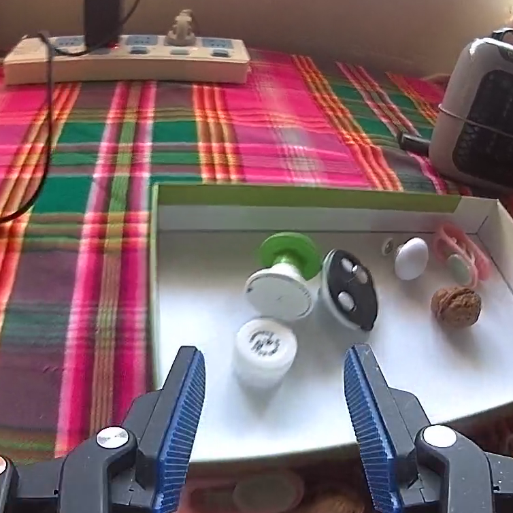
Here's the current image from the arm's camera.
**Reading the image line by line, starting at the top like a page of text, which of the pink clip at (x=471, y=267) or the small white cap at (x=263, y=353) comes later?**
The small white cap

**What sign is the pink clip's horizontal offset from centre if leftward counts as positive, positive or negative?**
Negative

**Which is safer from a crop that removes the bottom part of the photo, the pink clip or the small white cap at (x=263, y=353)?**
The pink clip

**To tow the pink clip over to the small white cap at (x=263, y=353), which way should the robot drag it, left or right?**
Left

